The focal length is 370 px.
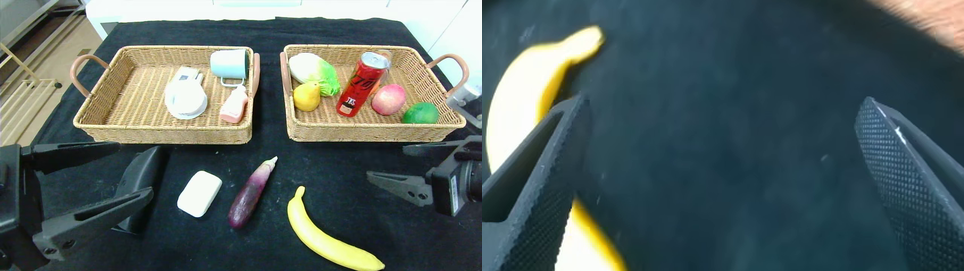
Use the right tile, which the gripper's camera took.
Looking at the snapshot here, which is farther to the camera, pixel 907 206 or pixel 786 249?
pixel 786 249

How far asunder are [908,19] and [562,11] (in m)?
0.234

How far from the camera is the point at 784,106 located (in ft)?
0.811

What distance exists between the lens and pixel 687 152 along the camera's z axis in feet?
0.818

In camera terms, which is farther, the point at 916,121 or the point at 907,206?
the point at 916,121

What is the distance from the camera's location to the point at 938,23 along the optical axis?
9.03 inches

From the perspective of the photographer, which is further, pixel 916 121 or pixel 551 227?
pixel 916 121

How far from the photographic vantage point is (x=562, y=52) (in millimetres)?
236

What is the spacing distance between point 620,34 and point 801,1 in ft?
0.406

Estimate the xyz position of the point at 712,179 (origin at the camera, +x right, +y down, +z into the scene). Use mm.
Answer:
(-8, 30, 249)

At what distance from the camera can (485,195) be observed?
0.264 feet

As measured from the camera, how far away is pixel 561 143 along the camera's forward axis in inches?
3.87

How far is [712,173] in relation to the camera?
24.9cm

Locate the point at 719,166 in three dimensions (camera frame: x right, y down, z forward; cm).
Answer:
(-0.3, 2.1, 24.9)

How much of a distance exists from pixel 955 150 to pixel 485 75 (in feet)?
1.062

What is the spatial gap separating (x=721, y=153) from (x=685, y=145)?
24mm

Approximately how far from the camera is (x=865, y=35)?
24.5 cm

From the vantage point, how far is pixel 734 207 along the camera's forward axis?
0.248 m

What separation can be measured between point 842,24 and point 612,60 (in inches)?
6.15

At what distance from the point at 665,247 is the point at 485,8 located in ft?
0.710

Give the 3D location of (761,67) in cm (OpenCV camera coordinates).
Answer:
(2.5, -4.6, 24.8)
